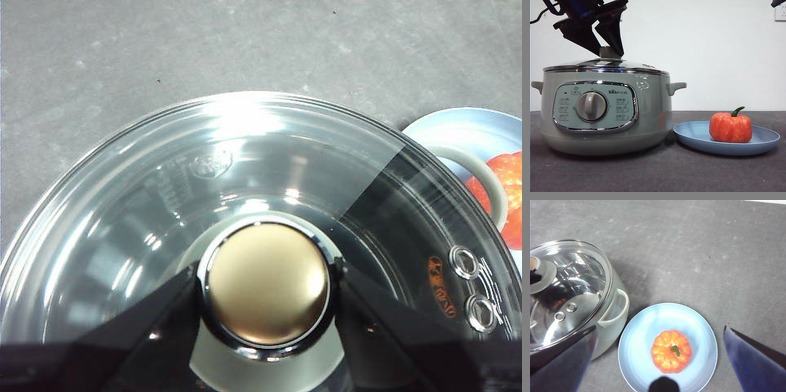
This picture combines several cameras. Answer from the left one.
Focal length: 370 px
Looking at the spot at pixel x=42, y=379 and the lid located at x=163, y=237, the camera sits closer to the spot at pixel x=42, y=379.
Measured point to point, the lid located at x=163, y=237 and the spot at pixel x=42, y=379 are 18.2 centimetres apart.
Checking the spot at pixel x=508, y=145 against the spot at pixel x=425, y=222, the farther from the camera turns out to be the spot at pixel x=508, y=145.
